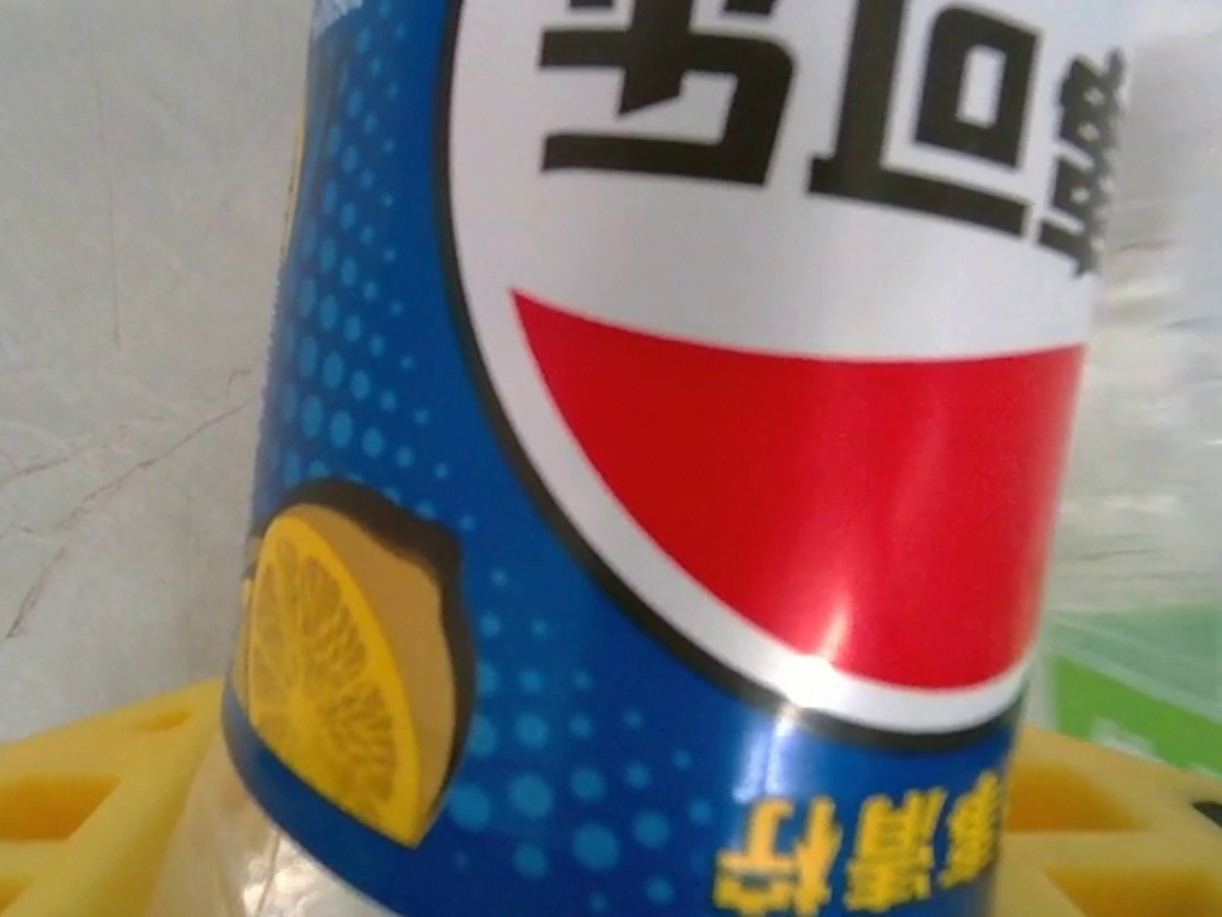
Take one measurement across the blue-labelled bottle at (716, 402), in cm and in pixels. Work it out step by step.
Actual size: about 5.6 cm
Opposite edges: (275, 328), (1062, 461)
Size in pixels = sqrt((1062 - 275)^2 + (461 - 328)^2) = 798 px
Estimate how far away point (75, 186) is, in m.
0.113
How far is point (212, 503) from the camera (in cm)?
11.7
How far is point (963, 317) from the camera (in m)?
0.050
